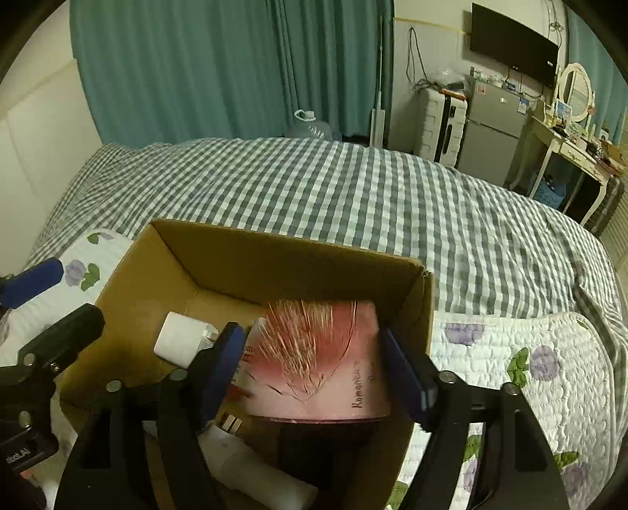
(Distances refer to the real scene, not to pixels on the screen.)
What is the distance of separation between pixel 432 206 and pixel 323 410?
10.77 inches

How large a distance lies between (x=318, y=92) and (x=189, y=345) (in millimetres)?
2147

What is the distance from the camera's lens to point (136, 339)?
6.66 inches

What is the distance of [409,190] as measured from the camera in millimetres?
294

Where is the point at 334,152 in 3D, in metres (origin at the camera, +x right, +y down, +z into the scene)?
(0.033, -0.179, 0.359)

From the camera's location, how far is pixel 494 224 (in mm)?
264

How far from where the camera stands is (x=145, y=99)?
0.71 meters

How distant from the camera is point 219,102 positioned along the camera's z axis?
112.6 cm

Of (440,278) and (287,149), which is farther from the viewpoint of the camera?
(287,149)

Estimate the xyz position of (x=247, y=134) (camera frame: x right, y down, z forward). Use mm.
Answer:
(-463, -906, 1485)

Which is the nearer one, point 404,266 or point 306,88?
point 404,266

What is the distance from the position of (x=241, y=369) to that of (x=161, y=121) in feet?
4.20

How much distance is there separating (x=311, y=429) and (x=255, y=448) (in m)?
0.06

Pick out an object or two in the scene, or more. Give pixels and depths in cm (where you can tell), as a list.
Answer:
- bed (353, 188): 29.8 cm
- flowered quilt (529, 353)

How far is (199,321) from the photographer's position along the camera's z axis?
204mm

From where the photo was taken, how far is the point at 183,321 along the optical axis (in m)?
0.20

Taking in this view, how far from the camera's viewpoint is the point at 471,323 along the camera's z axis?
0.20 meters

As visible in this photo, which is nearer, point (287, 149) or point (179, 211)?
point (179, 211)
